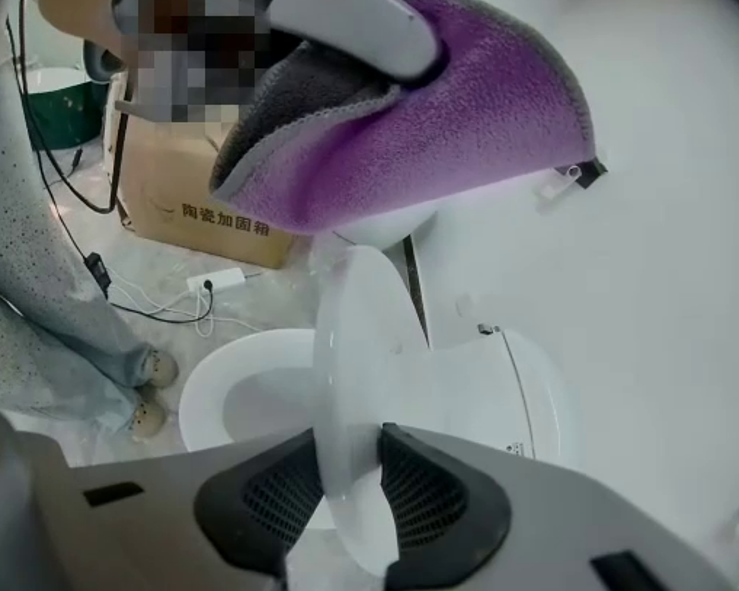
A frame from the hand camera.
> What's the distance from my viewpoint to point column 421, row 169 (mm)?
Estimated at 80mm.
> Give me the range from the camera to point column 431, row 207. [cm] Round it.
About 117cm.
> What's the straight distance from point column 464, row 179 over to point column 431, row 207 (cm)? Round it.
~122cm
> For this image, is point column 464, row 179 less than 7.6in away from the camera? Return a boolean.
True
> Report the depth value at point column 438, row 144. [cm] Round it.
Somewhere near 7cm.
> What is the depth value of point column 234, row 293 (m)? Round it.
0.79m or so.
